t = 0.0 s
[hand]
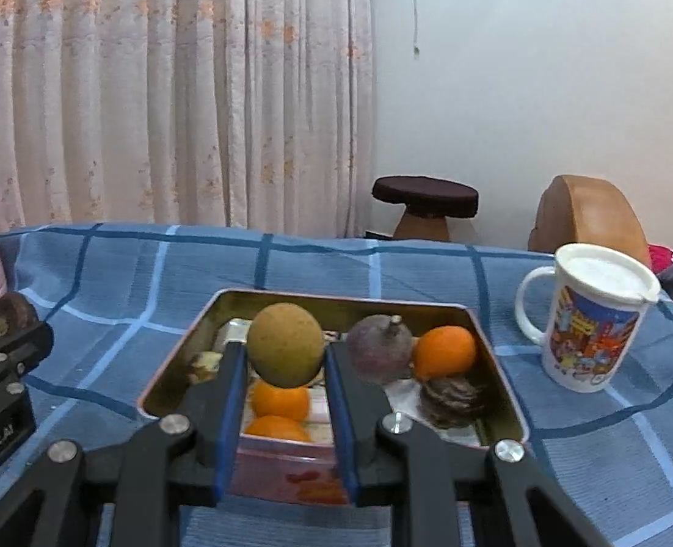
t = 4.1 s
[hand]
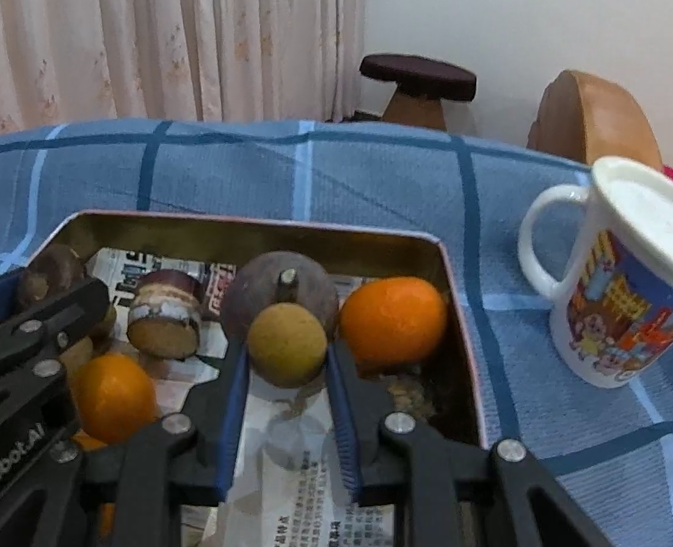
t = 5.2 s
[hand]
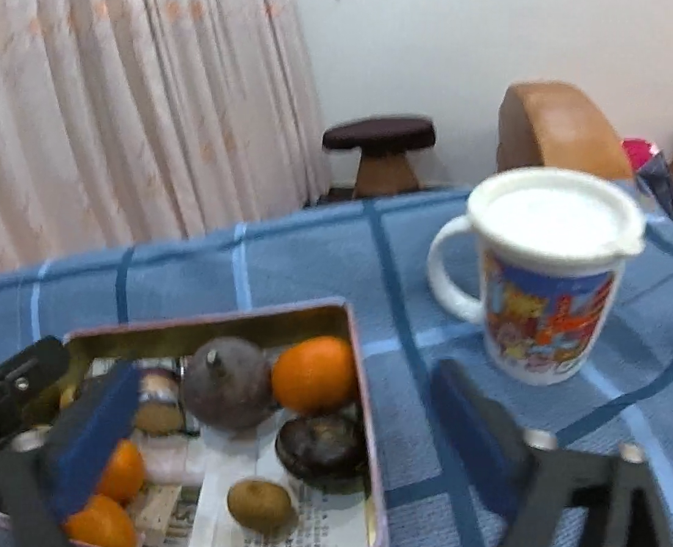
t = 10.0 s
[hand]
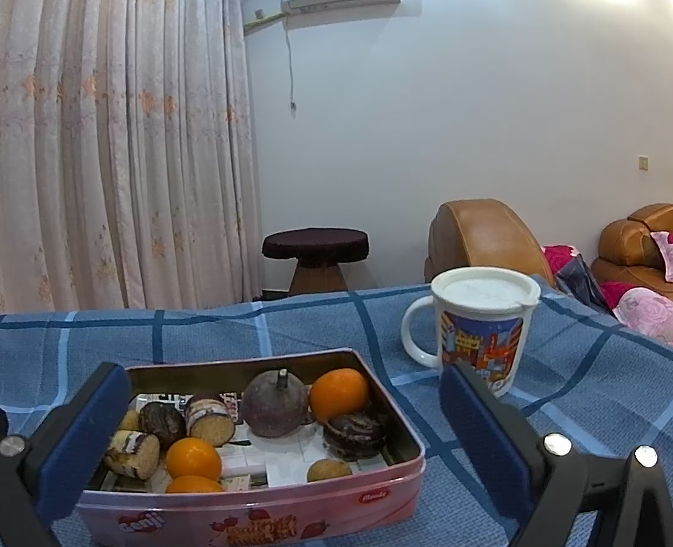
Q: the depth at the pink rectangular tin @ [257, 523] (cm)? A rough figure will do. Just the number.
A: 16
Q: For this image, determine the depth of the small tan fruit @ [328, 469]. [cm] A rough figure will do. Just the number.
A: 20
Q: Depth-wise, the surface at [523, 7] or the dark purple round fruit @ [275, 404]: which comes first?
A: dark purple round fruit @ [275, 404]
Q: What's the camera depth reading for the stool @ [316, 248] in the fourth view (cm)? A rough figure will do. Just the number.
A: 203
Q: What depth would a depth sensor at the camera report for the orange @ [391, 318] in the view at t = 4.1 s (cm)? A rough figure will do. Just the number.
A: 14
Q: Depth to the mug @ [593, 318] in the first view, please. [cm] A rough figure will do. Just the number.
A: 23
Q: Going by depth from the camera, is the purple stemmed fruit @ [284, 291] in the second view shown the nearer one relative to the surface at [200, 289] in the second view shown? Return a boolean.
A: true
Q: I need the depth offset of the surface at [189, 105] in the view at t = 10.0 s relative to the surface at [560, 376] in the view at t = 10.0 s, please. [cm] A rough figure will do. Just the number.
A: 152
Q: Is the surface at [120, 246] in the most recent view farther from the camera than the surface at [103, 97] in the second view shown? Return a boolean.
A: true
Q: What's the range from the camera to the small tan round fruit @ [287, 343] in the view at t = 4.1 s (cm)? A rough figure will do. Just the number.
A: 11
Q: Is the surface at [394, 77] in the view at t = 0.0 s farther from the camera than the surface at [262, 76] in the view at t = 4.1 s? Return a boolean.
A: true
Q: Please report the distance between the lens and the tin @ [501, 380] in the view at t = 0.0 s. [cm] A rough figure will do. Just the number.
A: 20
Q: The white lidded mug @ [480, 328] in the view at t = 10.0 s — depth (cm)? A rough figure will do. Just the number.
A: 28
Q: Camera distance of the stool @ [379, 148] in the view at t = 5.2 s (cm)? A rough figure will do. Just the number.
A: 184
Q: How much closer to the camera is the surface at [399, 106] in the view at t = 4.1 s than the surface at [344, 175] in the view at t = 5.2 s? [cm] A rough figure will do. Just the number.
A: 77
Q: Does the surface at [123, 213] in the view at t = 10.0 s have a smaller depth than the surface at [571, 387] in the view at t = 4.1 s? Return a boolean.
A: false
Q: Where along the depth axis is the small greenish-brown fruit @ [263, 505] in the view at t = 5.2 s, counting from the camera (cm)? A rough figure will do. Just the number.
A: 13
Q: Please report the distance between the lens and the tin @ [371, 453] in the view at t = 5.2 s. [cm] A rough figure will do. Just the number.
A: 13
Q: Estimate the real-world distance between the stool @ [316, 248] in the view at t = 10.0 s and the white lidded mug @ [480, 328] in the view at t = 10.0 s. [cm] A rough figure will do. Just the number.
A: 178
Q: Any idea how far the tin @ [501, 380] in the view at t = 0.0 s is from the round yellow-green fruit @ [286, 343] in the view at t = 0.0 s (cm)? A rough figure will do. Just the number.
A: 15
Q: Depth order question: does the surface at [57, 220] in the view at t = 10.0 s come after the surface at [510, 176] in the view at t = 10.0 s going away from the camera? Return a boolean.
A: false
